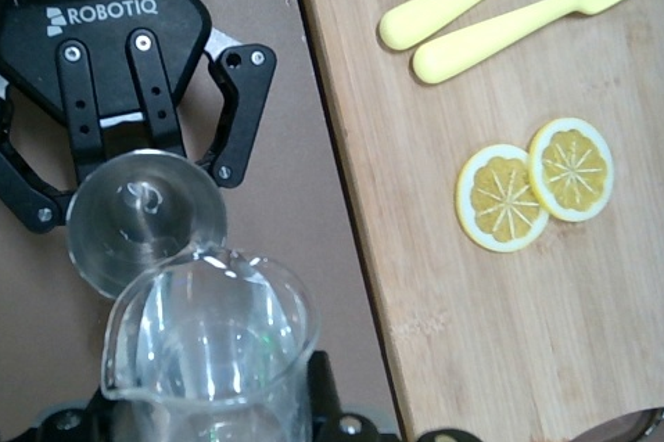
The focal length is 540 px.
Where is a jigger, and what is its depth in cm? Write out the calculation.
Pixel: (147, 219)
Edges: (69, 251), (211, 179)
Apparent span = √((211 − 69)² + (251 − 179)²) = 159 px
Real span ≈ 5.0 cm
Distance = focal length × real span / apparent span = 540 × 5.0 / 159 = 17.0 cm
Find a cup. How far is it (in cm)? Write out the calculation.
Pixel: (210, 383)
Edges: (101, 379), (307, 379)
Apparent span = 307 − 101 = 206 px
Real span ≈ 5.1 cm
Distance = focal length × real span / apparent span = 540 × 5.1 / 206 = 13.4 cm
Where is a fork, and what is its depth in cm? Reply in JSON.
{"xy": [537, 13], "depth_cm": 29.2}
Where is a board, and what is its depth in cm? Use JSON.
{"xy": [370, 197], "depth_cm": 28.2}
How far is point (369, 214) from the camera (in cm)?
28.2
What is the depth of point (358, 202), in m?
0.28
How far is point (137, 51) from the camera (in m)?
0.18
